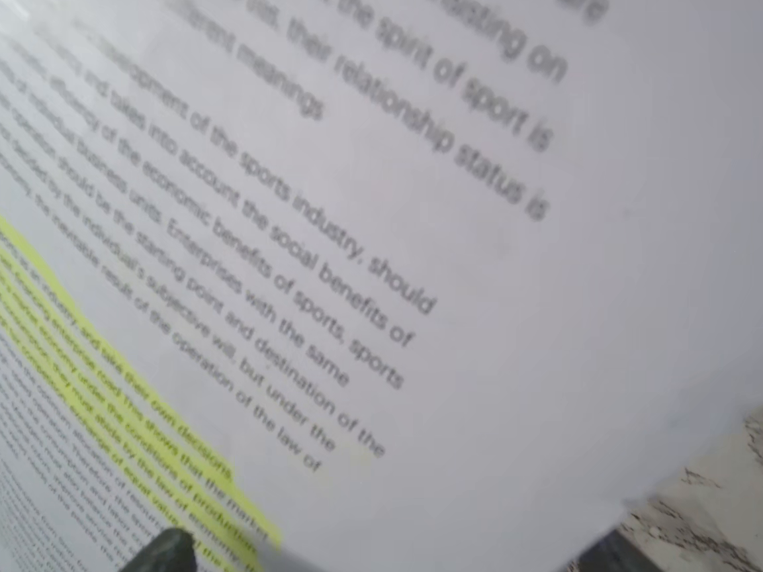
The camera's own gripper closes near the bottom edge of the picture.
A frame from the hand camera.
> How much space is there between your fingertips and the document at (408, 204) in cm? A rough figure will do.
7
